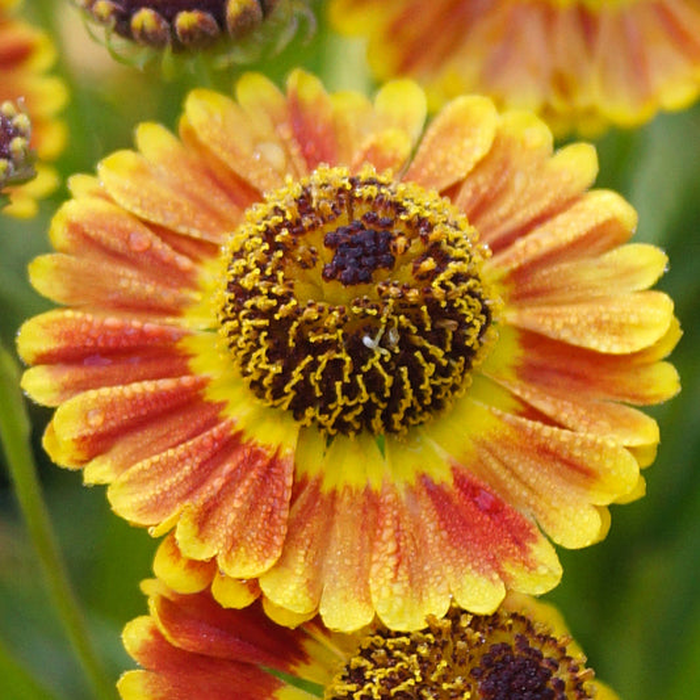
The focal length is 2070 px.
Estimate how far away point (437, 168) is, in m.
0.164
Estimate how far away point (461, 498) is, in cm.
15.0
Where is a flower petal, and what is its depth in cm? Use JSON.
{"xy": [104, 286], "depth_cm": 15.5}
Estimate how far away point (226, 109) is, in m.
0.163
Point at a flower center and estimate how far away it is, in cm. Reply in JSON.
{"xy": [355, 301], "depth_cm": 14.9}
